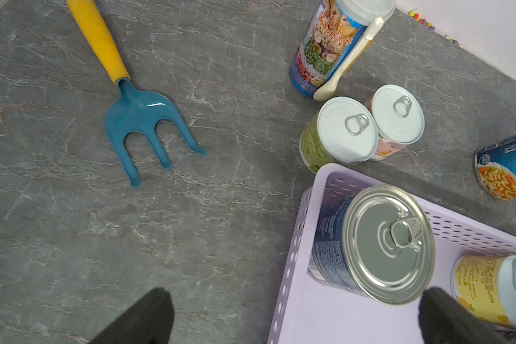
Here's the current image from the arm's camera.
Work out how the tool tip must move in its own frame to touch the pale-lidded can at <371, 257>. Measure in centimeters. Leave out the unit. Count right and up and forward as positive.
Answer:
6.1, -6.6, 8.0
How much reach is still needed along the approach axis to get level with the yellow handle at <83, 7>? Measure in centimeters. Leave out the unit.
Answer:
25.2
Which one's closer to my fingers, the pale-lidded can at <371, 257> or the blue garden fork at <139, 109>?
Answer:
pale-lidded can
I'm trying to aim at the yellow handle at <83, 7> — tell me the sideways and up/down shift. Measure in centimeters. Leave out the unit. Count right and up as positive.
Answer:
-22.3, 9.3
